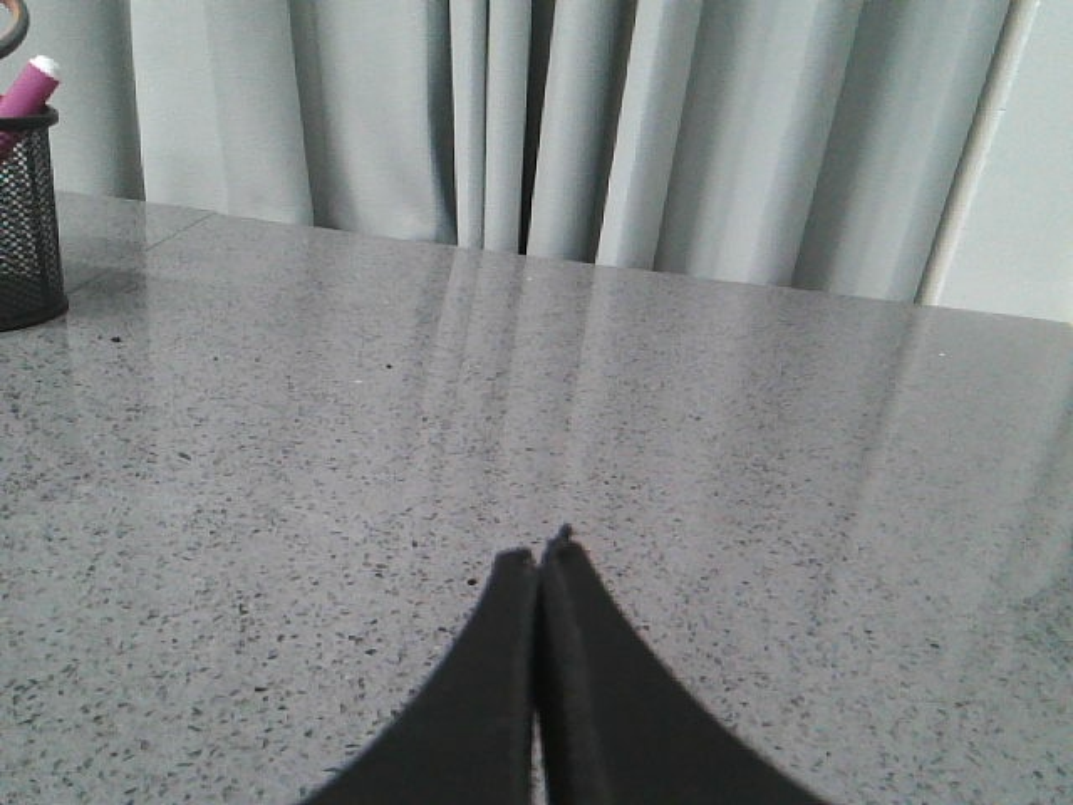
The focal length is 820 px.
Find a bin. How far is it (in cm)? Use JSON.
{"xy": [29, 218], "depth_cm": 39.3}
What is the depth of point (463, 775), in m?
0.064
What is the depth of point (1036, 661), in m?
0.263
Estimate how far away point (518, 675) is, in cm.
8.0
